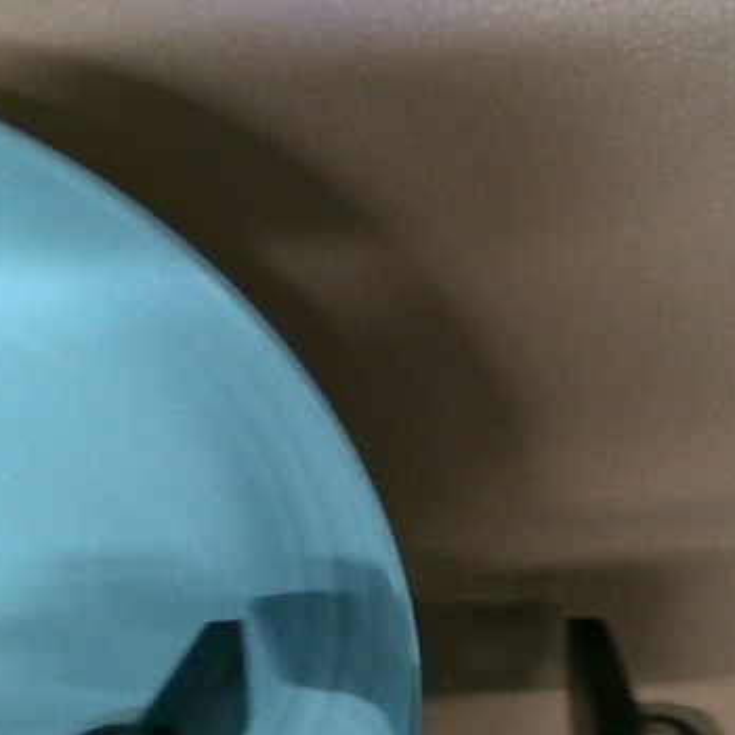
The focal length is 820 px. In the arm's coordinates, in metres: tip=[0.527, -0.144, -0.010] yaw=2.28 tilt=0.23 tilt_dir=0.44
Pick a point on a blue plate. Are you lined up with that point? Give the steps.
Blue plate: at (15, 477)
Going straight down, the gripper lands at: (407, 649)
Offset right in the picture ≈ -0.070 m
Offset up in the picture ≈ 0.041 m
Picture right, in the arm's axes = (cos(yaw), sin(yaw)) = (cos(2.28), sin(2.28)) = (-0.651, 0.759)
Picture up, in the arm's axes = (-sin(yaw), cos(yaw)) = (-0.759, -0.651)
Move = offset right × picture right + offset up × picture up = -0.070 × (-0.651, 0.759) + 0.041 × (-0.759, -0.651) = (0.014, -0.080) m
Goal = tip + move = (0.527, -0.144) + (0.014, -0.080) = (0.541, -0.224) m
Distance to move = √(0.014² + (-0.080)²) = 0.081 m
Lined up (within 0.02 m)? 0.081 ≥ 0.02, so no
